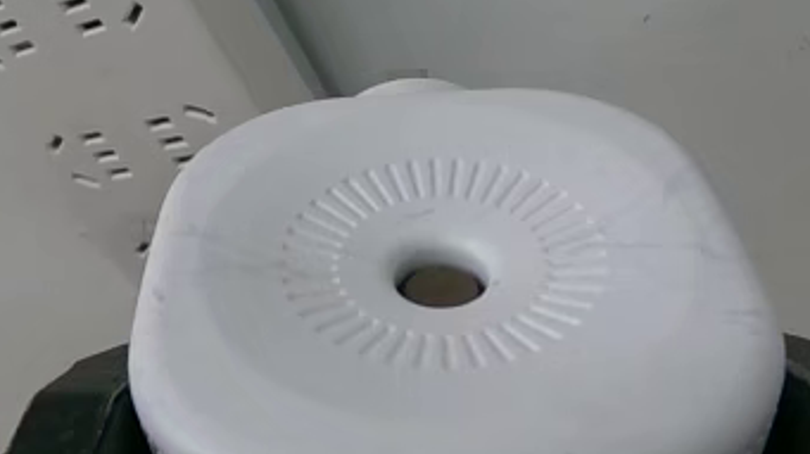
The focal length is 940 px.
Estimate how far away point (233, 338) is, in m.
0.078
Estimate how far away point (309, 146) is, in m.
0.101
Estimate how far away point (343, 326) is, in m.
0.080
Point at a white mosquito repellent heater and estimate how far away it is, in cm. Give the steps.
Position in the image: (457, 341)
Edges: (138, 413), (770, 413)
Size in pixels = 770 − 138 = 632 px
Physical size ≈ 5.0 cm
Distance from the camera = focal length × physical size ÷ size in pixels = 940 × 5.0 ÷ 632 = 7.4 cm
